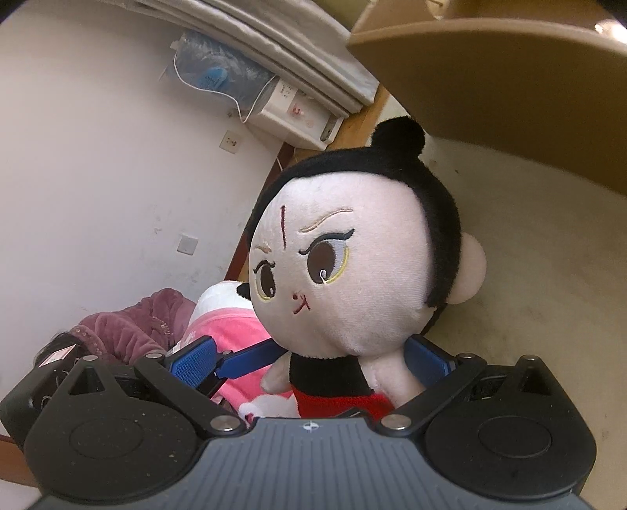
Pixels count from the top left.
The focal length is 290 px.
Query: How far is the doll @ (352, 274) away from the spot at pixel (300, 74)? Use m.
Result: Looks like 1.015 m.
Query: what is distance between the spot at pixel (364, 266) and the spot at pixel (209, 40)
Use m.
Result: My estimate is 1.015 m.
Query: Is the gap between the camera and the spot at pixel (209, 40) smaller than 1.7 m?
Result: Yes.
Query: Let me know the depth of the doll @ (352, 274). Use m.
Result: Around 0.122 m.
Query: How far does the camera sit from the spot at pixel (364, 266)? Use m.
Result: About 0.121 m.
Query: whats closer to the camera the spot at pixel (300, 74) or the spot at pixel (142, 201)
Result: I'd say the spot at pixel (300, 74).
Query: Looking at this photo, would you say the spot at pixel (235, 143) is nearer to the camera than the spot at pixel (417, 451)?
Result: No.
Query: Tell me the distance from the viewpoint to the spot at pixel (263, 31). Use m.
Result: The depth is 0.702 m.
